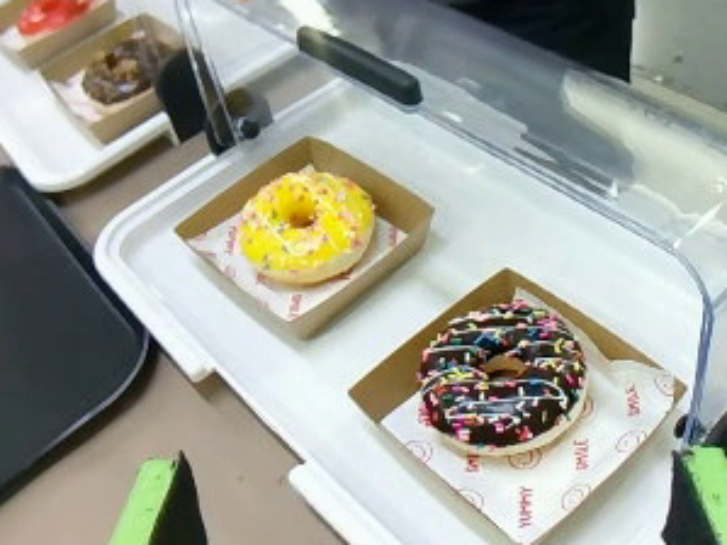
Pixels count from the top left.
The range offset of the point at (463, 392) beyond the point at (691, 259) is 13 centimetres.
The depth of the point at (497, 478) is 47 centimetres.
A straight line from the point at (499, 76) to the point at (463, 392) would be 17 centimetres long.
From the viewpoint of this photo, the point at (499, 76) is 45 centimetres away.
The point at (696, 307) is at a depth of 52 centimetres.
